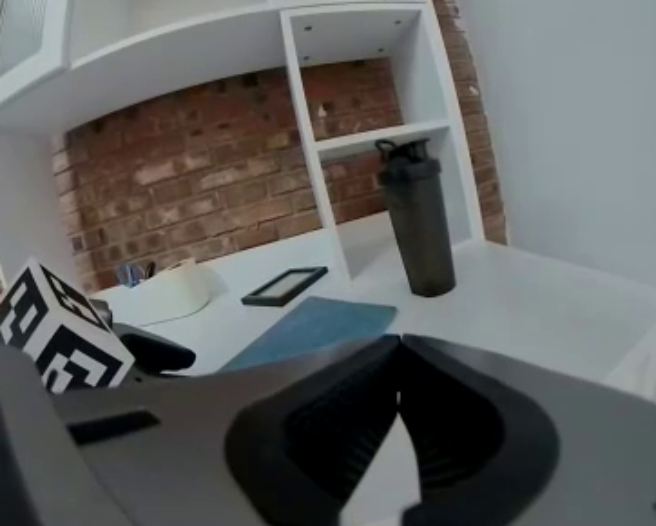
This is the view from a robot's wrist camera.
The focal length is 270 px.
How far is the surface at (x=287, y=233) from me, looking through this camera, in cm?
75.7
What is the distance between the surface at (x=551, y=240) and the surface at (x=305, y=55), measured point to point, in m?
0.835
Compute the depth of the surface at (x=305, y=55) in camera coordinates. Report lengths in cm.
51.0
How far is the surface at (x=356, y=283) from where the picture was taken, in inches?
19.6
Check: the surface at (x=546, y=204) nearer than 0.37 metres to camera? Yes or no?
no
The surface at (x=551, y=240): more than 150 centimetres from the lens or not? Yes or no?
no
